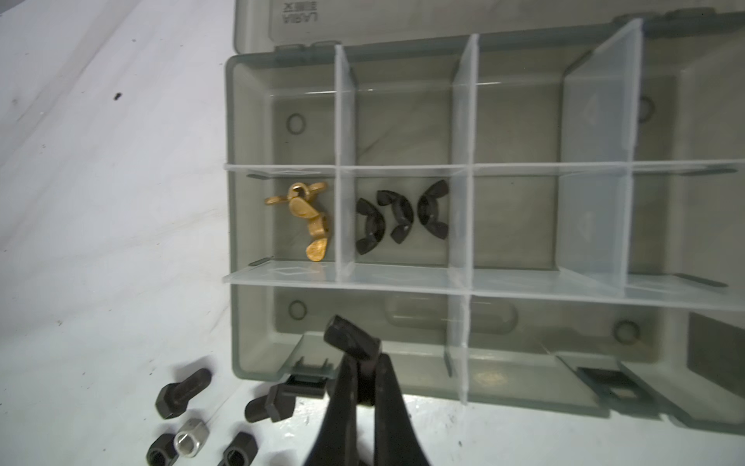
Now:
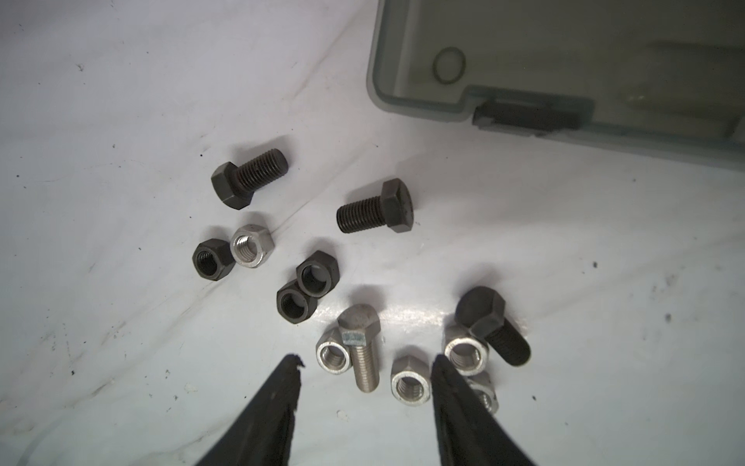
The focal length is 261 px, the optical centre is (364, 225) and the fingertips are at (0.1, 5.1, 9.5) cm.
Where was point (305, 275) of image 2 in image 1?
[230, 458]
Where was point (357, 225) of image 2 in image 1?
[256, 419]
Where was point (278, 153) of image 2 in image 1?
[201, 373]
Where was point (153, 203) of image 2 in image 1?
[114, 412]
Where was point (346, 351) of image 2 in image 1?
out of view
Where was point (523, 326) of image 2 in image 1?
out of view
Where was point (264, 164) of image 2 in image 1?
[191, 385]
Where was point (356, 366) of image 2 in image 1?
out of view
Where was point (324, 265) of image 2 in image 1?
[241, 448]
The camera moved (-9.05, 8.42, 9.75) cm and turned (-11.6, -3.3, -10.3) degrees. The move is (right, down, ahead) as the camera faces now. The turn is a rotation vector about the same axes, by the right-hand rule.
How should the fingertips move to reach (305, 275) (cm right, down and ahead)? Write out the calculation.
In image 1: (230, 458)
Lens distortion: small, but non-square pixels can throw off triangulation
Depth ≈ 16.3 cm
Right of the camera ≈ -3.7 cm
Down from the camera ≈ 2.9 cm
Offset = (right, down, depth) - fingertips = (-3.7, 2.9, 16.3) - (0.1, 5.1, 9.5) = (-3.8, -2.2, 6.8) cm
Would the fingertips close on that exact spot? no
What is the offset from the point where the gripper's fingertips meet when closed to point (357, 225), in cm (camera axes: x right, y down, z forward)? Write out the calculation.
In image 1: (256, 419)
Lens distortion: small, but non-square pixels can throw off triangulation
Depth ≈ 14.3 cm
Right of the camera = (x - centre x) * depth / focal length = (357 - 364) * 14.3 / 261 = -0.4 cm
Down from the camera = (y - centre y) * depth / focal length = (225 - 225) * 14.3 / 261 = 0.0 cm
Offset = (right, down, depth) - fingertips = (-0.4, 0.0, 14.3) - (0.1, 5.1, 9.5) = (-0.5, -5.1, 4.8) cm
Would the fingertips close on that exact spot? no
